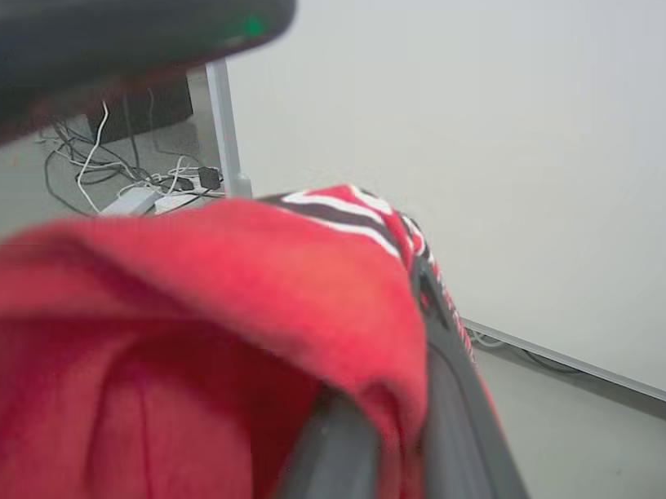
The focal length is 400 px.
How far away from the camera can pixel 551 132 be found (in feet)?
1.58

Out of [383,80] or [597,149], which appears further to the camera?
[383,80]

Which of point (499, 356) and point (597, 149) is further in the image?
point (499, 356)

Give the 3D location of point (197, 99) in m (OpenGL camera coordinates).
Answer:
(-0.609, 0.684, -1.934)

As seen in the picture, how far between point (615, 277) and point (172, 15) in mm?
620

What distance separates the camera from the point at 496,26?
47.0 centimetres

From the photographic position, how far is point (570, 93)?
1.477ft

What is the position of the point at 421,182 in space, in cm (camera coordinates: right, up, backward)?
(14.2, 11.0, -63.1)

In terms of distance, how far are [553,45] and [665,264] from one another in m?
0.33

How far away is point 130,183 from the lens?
1.41 metres

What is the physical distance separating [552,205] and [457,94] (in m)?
0.21

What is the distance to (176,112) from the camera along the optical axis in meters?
1.89

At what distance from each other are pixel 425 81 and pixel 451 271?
31.4 cm

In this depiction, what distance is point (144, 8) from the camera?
0.240 ft

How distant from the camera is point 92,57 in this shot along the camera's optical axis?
0.08 m

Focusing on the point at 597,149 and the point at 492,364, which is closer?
the point at 597,149

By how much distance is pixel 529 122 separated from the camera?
19.45 inches
